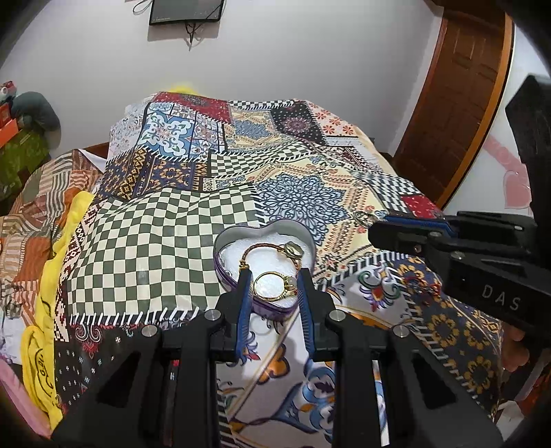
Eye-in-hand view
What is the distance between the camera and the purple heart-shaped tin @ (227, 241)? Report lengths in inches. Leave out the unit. 8.3
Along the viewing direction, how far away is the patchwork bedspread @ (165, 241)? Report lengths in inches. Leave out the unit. 8.3
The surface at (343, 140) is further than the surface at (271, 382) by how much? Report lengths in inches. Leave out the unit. 19.3
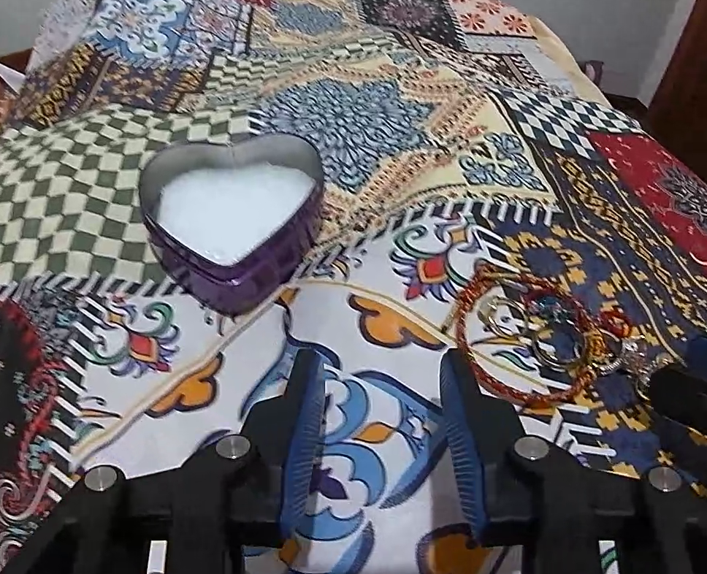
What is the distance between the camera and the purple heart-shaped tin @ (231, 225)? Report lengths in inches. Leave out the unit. 8.3
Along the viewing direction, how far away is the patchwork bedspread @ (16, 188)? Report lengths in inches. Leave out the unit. 8.9
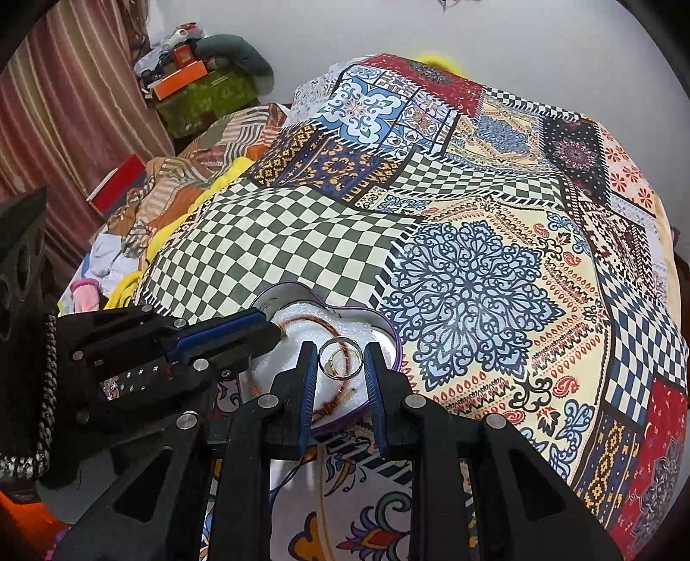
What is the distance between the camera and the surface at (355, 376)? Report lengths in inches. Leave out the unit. 5.5
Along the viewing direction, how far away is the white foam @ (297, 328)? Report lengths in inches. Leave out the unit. 6.6
